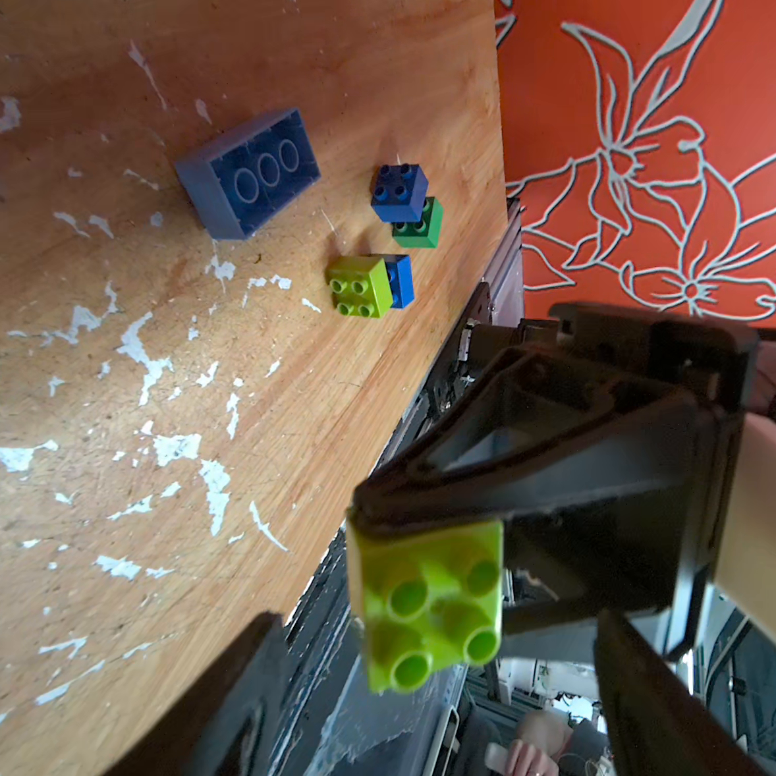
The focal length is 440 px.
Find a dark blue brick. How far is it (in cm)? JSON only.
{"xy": [400, 194], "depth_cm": 30.9}
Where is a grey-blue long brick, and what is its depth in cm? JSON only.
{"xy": [245, 170], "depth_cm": 18.9}
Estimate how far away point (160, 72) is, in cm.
17.2
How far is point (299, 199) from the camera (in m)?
0.250
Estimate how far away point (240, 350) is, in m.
0.224
